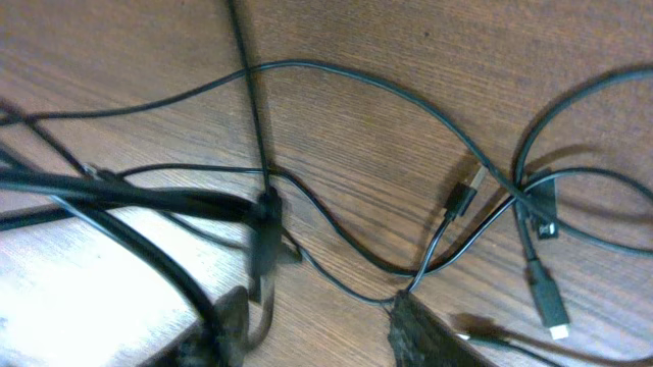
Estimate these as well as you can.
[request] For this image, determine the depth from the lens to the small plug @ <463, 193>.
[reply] 0.182 m.
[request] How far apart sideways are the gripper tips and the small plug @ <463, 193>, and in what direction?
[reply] Right by 0.077 m.
